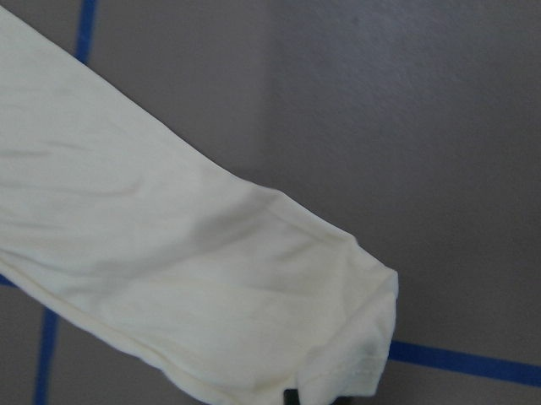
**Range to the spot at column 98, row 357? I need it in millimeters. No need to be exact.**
approximately 229 mm

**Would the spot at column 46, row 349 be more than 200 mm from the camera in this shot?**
yep

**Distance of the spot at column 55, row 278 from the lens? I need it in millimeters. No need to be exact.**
approximately 233 mm

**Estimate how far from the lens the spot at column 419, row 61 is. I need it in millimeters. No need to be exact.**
approximately 197 mm

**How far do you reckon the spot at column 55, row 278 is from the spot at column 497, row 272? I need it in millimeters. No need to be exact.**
approximately 244 mm

